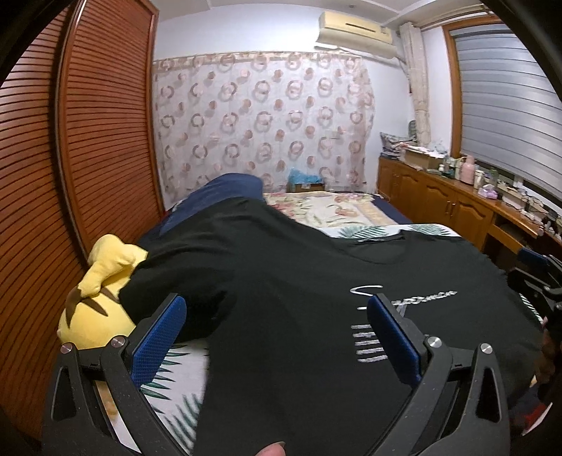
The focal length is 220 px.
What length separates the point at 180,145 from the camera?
1.838 m

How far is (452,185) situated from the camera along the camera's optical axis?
117.1 centimetres

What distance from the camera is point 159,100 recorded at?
5.168ft

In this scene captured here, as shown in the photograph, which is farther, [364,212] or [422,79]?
[422,79]

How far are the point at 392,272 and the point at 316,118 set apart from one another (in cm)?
197.2

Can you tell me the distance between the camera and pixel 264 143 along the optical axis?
76.89 inches

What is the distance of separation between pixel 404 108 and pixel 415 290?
2.558 metres

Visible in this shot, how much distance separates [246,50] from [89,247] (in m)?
2.068

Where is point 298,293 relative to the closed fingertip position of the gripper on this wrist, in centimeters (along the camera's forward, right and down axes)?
(15.0, 3.0, 4.2)

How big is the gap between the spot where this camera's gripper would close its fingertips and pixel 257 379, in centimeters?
12.5

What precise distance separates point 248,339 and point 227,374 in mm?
50

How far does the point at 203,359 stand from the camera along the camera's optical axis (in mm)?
208

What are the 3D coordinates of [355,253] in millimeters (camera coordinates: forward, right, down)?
(393, 153, 34)

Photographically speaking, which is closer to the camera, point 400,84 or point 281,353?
point 281,353

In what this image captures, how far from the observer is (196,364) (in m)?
0.201

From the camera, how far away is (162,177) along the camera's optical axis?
1949 millimetres

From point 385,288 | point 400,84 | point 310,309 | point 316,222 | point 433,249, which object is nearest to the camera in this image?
point 310,309

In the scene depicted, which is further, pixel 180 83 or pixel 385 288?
pixel 180 83

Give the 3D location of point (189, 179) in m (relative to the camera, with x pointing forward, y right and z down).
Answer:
(2.005, -0.865, -0.568)

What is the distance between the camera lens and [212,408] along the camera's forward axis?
0.152 metres

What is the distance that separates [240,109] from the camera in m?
1.770

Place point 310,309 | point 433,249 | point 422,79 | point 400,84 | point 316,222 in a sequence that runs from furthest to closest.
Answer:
point 400,84
point 422,79
point 316,222
point 433,249
point 310,309

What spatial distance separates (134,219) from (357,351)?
103.4 cm

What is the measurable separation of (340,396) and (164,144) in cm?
226.1

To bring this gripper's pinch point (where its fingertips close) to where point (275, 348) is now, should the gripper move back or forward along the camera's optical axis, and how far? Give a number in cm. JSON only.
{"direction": "forward", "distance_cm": 8.8}

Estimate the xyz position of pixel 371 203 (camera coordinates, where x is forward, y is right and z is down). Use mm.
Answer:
(1403, 669, -222)

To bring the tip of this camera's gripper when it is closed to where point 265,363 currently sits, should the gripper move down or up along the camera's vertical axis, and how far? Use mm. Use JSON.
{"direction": "down", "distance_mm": 101}
